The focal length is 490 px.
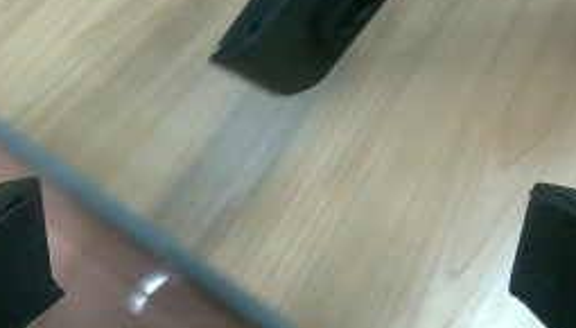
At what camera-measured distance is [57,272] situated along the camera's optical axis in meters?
0.199

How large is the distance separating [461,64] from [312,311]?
145mm

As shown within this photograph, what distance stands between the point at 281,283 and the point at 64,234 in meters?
0.097

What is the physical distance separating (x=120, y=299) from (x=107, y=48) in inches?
5.55

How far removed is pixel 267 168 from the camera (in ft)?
0.745

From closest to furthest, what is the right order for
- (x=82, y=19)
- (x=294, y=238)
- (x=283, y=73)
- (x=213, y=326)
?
(x=283, y=73), (x=213, y=326), (x=294, y=238), (x=82, y=19)

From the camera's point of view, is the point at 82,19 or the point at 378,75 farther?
the point at 82,19

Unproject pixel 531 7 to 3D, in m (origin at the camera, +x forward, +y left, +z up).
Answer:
(0.274, -0.127, 0.081)

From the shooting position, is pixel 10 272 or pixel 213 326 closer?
pixel 10 272

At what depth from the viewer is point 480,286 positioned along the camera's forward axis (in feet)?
0.664

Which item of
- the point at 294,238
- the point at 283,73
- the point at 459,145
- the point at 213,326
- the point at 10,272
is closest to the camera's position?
the point at 10,272

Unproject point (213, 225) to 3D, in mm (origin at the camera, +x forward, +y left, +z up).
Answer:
(213, 33, -27)

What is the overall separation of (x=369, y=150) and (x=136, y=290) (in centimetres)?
12.1

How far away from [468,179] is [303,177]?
7.2cm

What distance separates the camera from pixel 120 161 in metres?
0.228

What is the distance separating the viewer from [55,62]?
0.258m

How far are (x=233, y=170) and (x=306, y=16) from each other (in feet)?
0.448

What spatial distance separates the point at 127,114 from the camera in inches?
9.52

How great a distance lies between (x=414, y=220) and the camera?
8.48 inches

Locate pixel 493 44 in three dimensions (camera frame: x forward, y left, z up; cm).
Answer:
(26.2, -10.3, 6.0)

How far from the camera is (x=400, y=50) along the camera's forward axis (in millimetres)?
261

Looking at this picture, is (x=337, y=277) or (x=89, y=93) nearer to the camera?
(x=337, y=277)

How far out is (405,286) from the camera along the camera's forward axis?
0.202 meters
